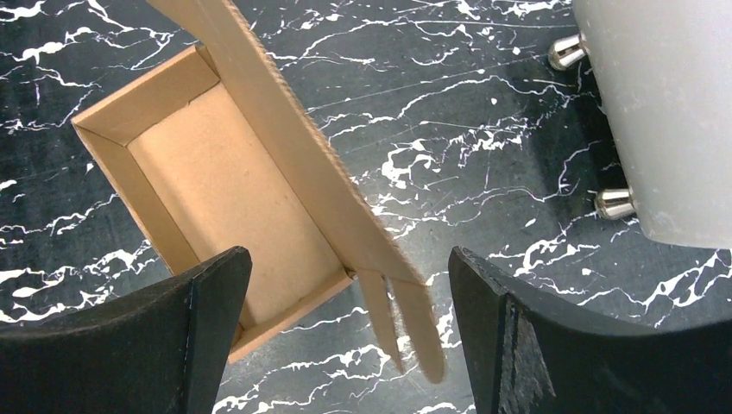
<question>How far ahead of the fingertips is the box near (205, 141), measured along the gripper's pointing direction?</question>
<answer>about 14 cm</answer>
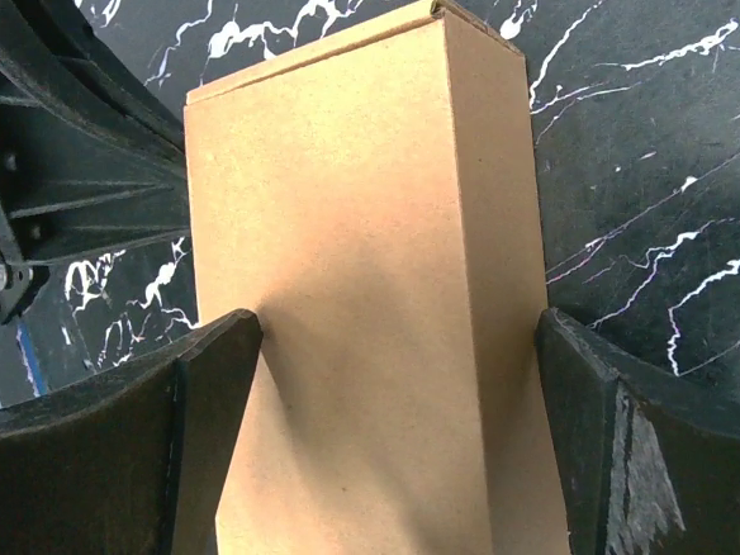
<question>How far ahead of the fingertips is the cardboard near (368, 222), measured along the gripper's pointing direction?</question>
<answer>about 1 cm</answer>
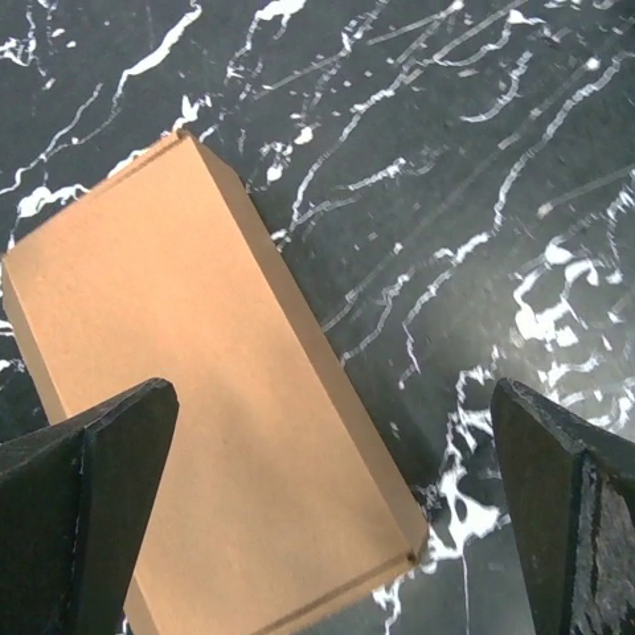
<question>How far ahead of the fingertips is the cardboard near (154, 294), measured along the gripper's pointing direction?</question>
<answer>about 6 cm</answer>
